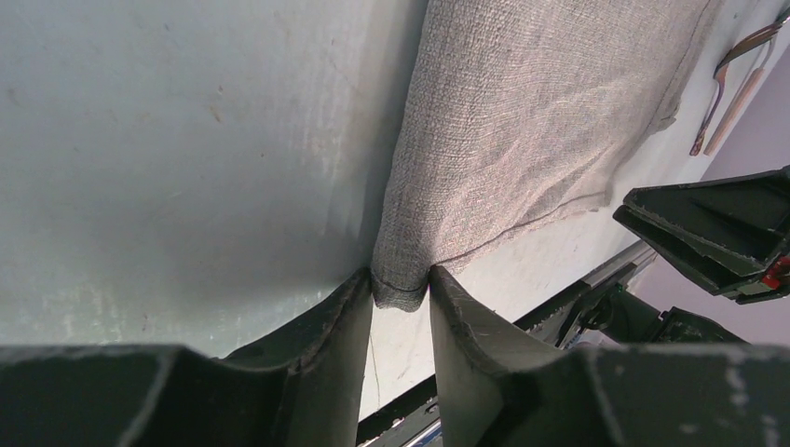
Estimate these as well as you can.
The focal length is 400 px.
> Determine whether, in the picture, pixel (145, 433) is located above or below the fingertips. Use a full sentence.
Pixel (145, 433) appears below the fingertips in the picture.
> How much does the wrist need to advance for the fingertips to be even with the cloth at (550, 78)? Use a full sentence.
Ignoring sideways offset, the cloth at (550, 78) is ahead of the fingertips along the approach axis by 66 millimetres.
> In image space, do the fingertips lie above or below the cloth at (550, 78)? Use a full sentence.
In the picture, the fingertips are below the cloth at (550, 78).
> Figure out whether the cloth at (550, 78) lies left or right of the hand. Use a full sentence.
The side of the gripper that the cloth at (550, 78) is on is the right.
